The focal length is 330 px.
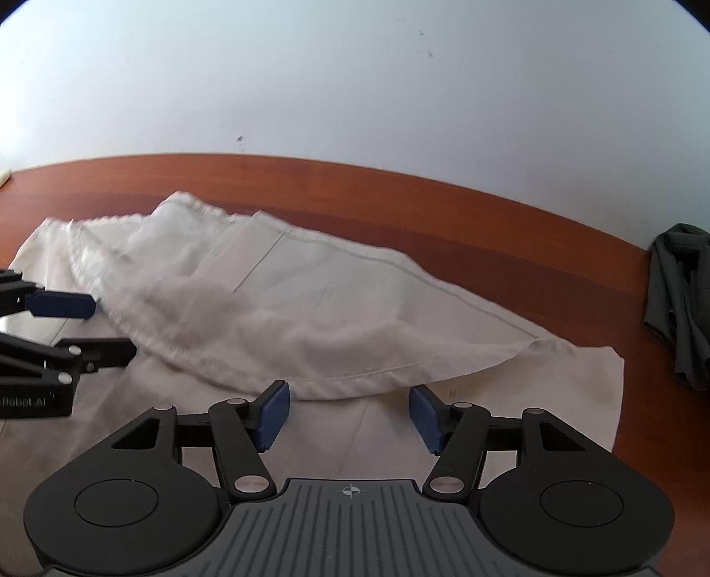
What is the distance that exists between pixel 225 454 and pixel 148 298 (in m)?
0.195

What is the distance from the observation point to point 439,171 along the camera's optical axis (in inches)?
12.92

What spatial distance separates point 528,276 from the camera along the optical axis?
25.2cm

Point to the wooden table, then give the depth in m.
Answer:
(443, 208), 0.306 m

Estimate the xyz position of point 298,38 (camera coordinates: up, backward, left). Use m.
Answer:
(0.271, -0.246, 0.059)

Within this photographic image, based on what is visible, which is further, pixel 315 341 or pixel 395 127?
pixel 395 127

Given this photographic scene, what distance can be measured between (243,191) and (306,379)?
0.226 metres

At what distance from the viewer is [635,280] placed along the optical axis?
0.869ft

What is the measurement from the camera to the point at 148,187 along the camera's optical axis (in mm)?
323

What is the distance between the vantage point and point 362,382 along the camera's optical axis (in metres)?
0.178

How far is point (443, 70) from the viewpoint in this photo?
0.245 meters

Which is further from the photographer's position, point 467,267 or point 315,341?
point 467,267

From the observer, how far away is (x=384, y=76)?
0.264 m

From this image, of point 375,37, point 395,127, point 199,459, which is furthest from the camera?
point 395,127

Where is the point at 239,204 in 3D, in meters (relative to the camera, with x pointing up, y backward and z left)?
(0.100, -0.294, 0.113)

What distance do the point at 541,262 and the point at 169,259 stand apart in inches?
12.65

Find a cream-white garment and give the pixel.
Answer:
[333,310]

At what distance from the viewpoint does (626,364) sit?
19.6 cm

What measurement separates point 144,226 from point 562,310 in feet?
1.246
